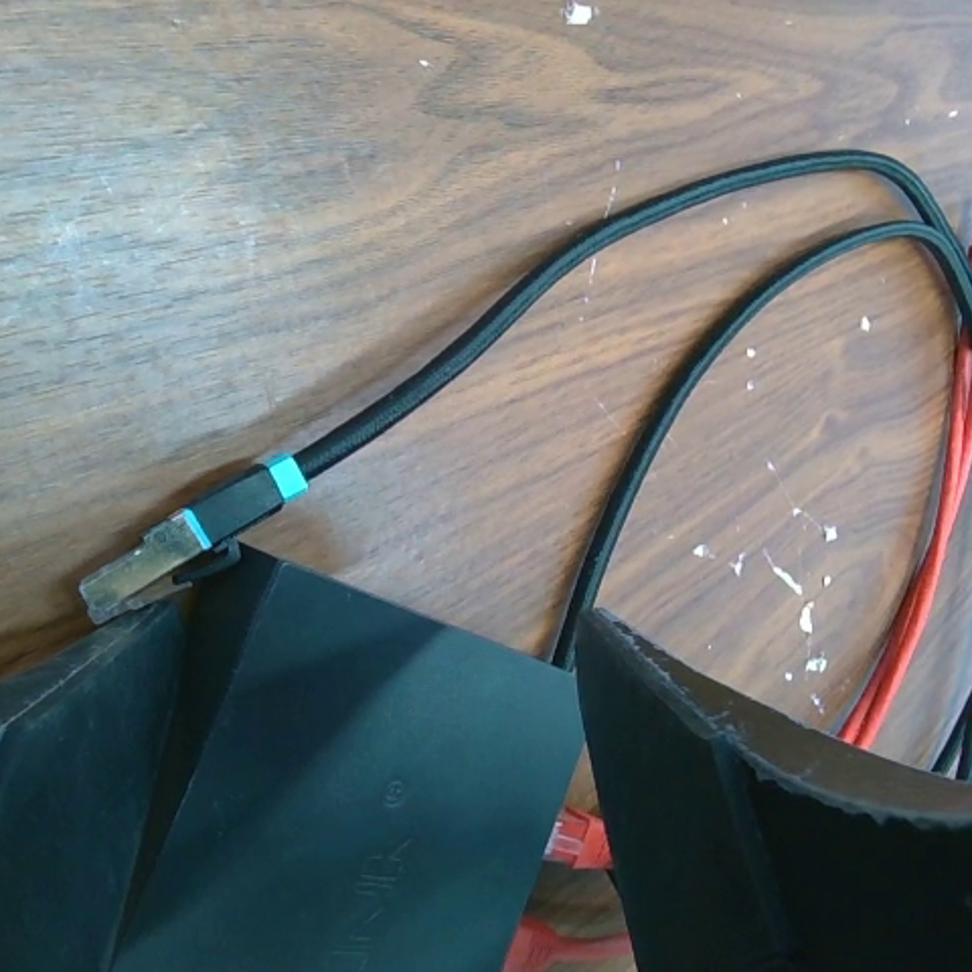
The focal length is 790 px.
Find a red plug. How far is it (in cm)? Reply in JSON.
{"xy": [580, 845], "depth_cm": 21.4}
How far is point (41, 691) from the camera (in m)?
0.098
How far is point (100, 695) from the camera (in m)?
0.108
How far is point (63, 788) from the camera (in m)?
0.097
